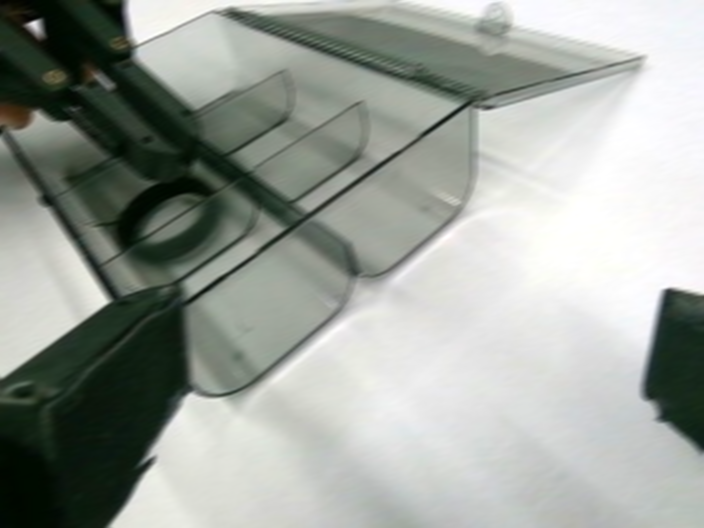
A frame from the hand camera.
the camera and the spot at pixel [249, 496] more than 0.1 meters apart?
yes
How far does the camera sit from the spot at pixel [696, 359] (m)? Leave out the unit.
0.072
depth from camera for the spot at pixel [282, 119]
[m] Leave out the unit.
0.254
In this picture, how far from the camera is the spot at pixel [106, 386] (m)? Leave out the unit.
0.059
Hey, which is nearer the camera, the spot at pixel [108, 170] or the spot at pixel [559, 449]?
spot at pixel [559, 449]
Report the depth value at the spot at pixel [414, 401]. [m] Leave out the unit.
0.137
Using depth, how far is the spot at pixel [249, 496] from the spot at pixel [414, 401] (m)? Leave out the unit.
0.051
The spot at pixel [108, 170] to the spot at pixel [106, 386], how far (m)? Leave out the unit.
0.224
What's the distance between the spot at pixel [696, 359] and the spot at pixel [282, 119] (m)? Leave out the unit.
0.222
